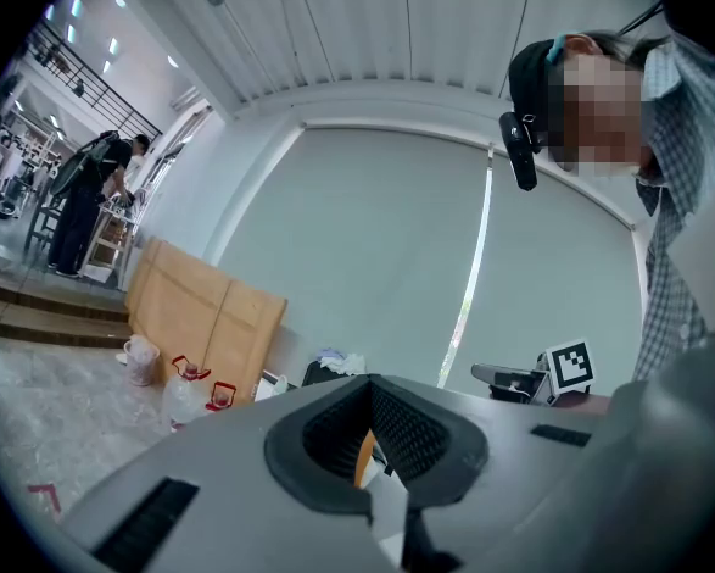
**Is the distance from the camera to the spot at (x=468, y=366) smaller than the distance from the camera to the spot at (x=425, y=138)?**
yes

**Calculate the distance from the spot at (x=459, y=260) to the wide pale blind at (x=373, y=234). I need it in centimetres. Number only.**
54.4

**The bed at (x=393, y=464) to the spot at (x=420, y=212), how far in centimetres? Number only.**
not in the image

